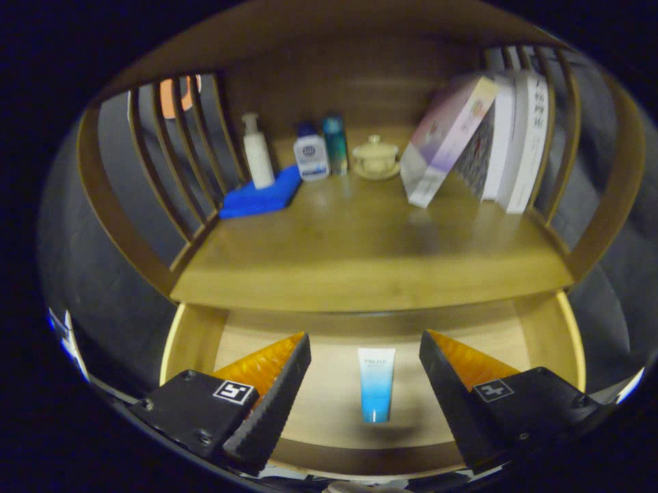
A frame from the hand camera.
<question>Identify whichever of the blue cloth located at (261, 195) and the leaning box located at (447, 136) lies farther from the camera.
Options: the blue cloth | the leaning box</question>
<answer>the blue cloth</answer>
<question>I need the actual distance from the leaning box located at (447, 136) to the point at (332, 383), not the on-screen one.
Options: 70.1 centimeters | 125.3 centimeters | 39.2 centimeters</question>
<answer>39.2 centimeters</answer>
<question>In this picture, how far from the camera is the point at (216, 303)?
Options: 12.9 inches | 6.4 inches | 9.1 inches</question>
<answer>9.1 inches</answer>
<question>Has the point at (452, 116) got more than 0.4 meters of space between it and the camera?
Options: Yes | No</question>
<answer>No</answer>
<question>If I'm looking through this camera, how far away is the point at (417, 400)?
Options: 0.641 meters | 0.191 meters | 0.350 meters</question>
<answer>0.191 meters</answer>
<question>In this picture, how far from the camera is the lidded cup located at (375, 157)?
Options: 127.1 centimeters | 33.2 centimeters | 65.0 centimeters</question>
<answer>33.2 centimeters</answer>
